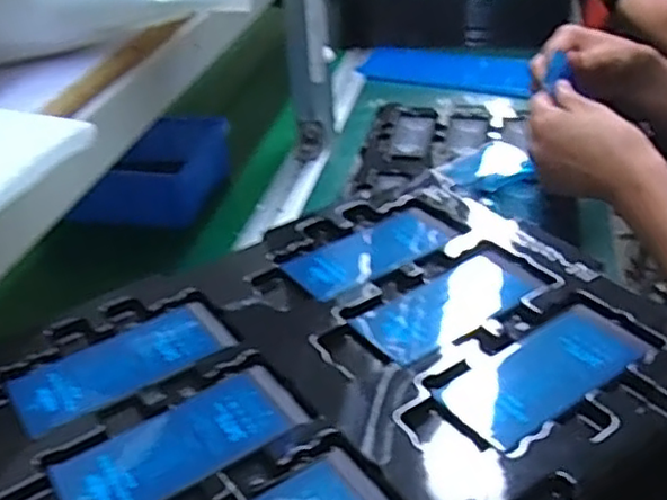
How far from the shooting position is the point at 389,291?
39.3cm

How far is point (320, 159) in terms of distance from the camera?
84.6 cm

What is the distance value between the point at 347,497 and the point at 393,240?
0.18 metres

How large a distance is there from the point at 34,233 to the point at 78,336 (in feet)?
0.19

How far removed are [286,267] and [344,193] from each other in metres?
0.37

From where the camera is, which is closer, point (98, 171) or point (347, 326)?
point (347, 326)

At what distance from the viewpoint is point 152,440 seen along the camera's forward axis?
31.1 centimetres

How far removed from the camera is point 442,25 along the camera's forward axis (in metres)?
1.26

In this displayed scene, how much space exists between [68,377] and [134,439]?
0.05 meters

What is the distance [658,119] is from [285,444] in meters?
0.61

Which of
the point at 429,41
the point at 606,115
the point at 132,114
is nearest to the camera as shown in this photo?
the point at 132,114

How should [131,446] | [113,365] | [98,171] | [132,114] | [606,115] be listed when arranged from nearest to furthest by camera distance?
[131,446], [113,365], [98,171], [132,114], [606,115]

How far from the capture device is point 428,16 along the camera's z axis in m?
1.27

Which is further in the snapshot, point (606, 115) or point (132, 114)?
point (606, 115)

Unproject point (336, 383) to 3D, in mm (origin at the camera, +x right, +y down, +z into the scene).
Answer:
(1, 59, 331)

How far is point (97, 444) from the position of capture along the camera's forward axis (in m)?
0.31

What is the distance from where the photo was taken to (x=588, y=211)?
0.71 metres

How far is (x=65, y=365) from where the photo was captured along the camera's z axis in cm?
35.2

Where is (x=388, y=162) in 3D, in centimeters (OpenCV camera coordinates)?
(6.0, -9.6, 82.2)

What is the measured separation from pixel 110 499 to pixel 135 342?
93 mm

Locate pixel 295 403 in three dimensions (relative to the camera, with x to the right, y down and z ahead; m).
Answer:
(-0.016, 0.067, 0.322)

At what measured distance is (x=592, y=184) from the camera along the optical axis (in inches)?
22.83
